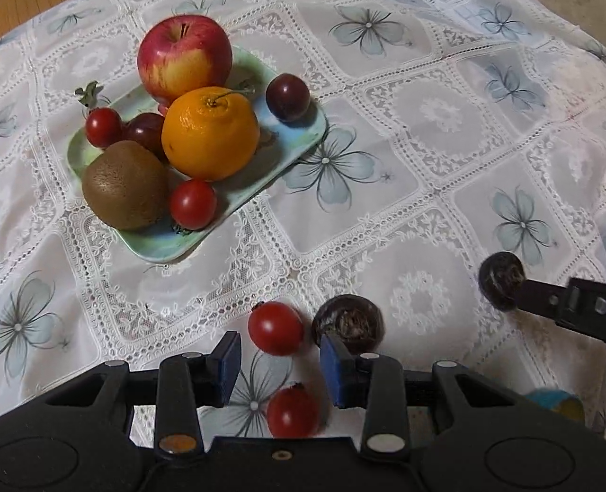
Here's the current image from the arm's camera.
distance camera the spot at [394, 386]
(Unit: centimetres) 8.4 centimeters.
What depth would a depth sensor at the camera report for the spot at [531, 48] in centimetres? 34.4 centimeters.
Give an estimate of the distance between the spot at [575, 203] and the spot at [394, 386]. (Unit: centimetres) 33.6 centimeters.
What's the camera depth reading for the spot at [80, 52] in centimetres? 29.2 centimeters.
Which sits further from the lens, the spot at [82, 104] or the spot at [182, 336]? The spot at [82, 104].
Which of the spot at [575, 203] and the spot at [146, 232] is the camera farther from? The spot at [575, 203].
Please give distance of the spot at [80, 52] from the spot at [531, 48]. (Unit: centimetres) 55.6 centimeters.
